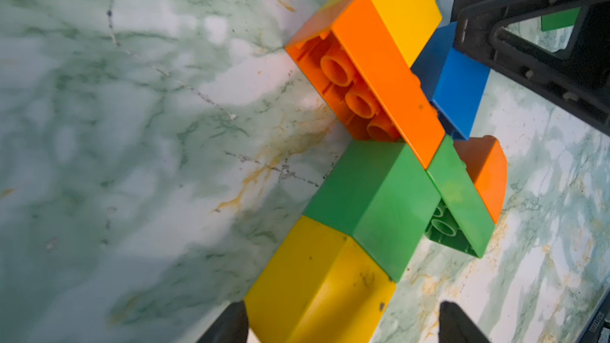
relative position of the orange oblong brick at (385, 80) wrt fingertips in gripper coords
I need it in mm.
17 millimetres to the right, 60 millimetres up and 43 millimetres forward in the hand's frame.
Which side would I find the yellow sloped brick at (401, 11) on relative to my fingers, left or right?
Going by the photo, right.
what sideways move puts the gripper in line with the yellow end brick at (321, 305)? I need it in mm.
Looks like 5 millimetres to the left.
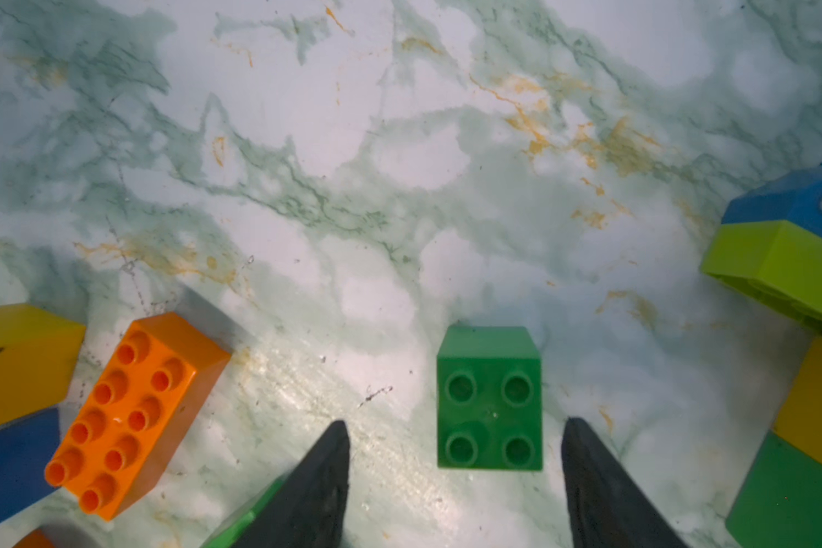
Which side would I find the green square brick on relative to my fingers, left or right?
Going by the photo, right.
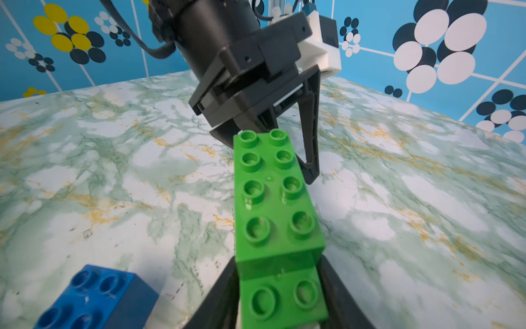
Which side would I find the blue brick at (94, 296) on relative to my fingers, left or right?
Going by the photo, left.
